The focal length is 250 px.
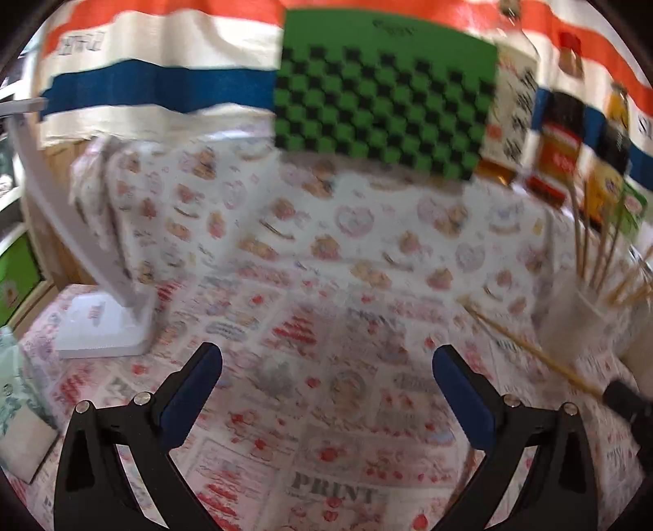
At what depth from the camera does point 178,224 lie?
0.929 ft

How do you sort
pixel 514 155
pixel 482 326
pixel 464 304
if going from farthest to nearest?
1. pixel 464 304
2. pixel 482 326
3. pixel 514 155

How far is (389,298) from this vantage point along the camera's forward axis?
270 mm

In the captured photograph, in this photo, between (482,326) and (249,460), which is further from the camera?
(482,326)

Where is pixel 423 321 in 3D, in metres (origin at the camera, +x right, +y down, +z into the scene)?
(0.103, 0.051, 0.245)

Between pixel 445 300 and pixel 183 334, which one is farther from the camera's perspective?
pixel 445 300

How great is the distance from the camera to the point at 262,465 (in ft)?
0.395

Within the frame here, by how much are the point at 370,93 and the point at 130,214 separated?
337mm

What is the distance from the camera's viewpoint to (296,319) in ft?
0.760

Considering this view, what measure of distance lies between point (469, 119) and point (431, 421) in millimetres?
235

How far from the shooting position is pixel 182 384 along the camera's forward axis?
73 millimetres

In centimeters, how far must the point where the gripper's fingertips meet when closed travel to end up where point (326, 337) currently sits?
9.0

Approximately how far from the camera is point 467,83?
125 millimetres

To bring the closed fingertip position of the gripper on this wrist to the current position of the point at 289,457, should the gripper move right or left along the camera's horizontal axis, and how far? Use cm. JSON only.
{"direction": "left", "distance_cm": 2.3}

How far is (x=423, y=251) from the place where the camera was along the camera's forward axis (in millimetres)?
245

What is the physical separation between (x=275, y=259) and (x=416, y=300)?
6.63 inches

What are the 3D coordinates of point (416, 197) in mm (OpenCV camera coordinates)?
(84, -69, 213)

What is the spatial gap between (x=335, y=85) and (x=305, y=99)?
0.026 metres

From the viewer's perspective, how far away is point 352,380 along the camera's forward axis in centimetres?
18.3

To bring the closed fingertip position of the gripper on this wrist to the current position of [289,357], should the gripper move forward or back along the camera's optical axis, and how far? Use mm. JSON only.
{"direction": "forward", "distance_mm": 66}

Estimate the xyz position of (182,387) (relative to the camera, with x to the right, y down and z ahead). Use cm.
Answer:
(-5.0, 4.1, 7.1)

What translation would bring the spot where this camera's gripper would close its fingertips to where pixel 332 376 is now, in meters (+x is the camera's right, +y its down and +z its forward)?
(0.006, 0.047, 0.055)

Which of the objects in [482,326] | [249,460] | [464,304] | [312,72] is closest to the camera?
[249,460]

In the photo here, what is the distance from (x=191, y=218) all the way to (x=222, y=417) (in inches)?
9.13

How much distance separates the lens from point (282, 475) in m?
0.117

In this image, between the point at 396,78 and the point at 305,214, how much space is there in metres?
0.154

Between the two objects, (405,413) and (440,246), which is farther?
(440,246)
